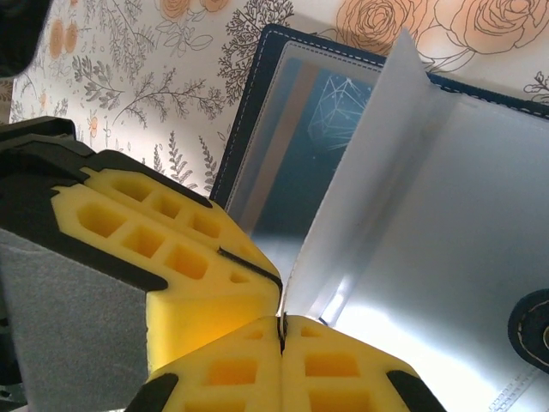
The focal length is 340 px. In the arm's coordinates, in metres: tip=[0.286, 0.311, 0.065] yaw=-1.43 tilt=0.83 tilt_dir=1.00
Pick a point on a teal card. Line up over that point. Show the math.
Teal card: at (334, 112)
Spot straight below the gripper: (362, 300)
Offset right in the picture ≈ -0.007 m
Offset up in the picture ≈ 0.077 m
Picture right, in the arm's axes = (cos(yaw), sin(yaw)) = (cos(-1.43), sin(-1.43)) = (0.140, -0.990)
Picture up, in the arm's axes = (-sin(yaw), cos(yaw)) = (0.990, 0.140)
Move = offset right * picture right + offset up * picture up = -0.007 * (0.140, -0.990) + 0.077 * (0.990, 0.140) = (0.075, 0.018) m
New position = tip + move = (0.286, 0.311) + (0.075, 0.018) = (0.361, 0.329) m
Length of the move = sqrt(0.075^2 + 0.018^2) = 0.077 m
Lined up before the move (within 0.02 m)? 0.077 >= 0.02, so no
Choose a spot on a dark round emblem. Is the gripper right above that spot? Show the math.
Dark round emblem: at (533, 330)
Spot straight below the gripper: (362, 300)
Offset right in the picture ≈ 0.055 m
Offset up in the picture ≈ -0.002 m
Picture right, in the arm's axes = (cos(yaw), sin(yaw)) = (cos(-1.43), sin(-1.43)) = (0.140, -0.990)
Picture up, in the arm's axes = (-sin(yaw), cos(yaw)) = (0.990, 0.140)
Move = offset right * picture right + offset up * picture up = 0.055 * (0.140, -0.990) + (-0.002) * (0.990, 0.140) = (0.006, -0.055) m
New position = tip + move = (0.286, 0.311) + (0.006, -0.055) = (0.292, 0.256) m
Length of the move = sqrt(0.006^2 + (-0.055)^2) = 0.055 m
Lined up (within 0.02 m)? 0.055 >= 0.02, so no
